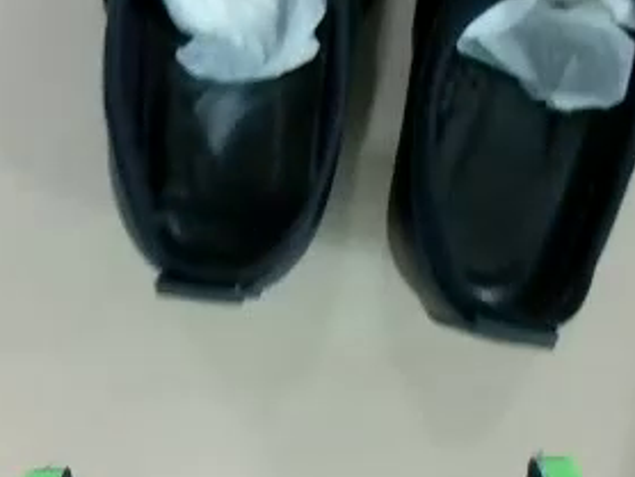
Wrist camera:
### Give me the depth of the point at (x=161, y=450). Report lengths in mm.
355 mm.

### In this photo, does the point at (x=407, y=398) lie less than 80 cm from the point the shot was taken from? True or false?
True.

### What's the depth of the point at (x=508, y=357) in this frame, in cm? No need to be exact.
34 cm.

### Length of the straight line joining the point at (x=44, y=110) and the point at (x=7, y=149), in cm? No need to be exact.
2 cm.

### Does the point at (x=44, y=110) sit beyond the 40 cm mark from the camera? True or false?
False.

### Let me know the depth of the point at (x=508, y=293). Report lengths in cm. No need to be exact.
24 cm.

